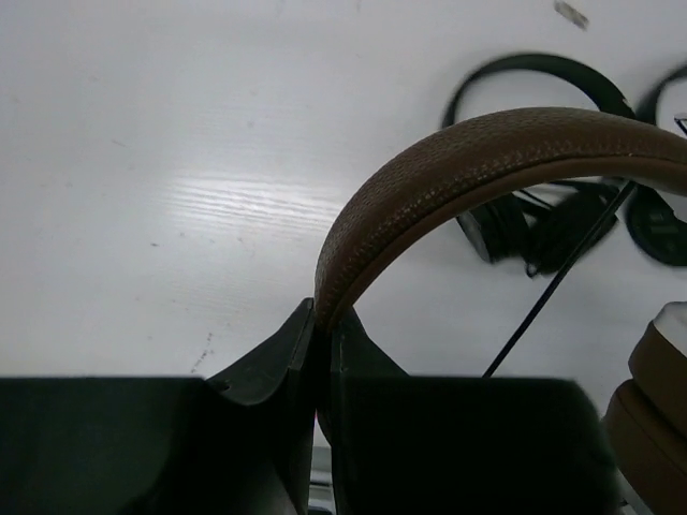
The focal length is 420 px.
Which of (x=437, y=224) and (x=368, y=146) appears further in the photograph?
(x=368, y=146)

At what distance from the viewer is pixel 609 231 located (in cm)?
31.4

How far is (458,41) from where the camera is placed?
343mm

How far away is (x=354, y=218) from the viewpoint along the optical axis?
10.8cm

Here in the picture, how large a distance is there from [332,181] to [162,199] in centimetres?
14.5

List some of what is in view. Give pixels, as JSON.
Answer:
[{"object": "cable", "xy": [544, 299]}]

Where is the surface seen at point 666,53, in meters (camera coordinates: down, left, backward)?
(-0.169, -0.261, -0.339)

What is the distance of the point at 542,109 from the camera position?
0.340 feet

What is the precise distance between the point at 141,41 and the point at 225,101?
88mm

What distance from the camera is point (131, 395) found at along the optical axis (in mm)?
33

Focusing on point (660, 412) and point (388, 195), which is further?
point (660, 412)

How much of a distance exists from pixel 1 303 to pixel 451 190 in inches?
16.78

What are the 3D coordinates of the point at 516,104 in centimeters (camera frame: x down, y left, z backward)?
(-12.9, -14.2, -34.3)

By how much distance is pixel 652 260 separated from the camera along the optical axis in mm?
348

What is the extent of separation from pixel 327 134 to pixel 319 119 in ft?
0.047

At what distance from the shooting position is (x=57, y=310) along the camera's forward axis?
36.5cm

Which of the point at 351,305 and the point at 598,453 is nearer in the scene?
the point at 598,453

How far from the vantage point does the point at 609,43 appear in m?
0.340
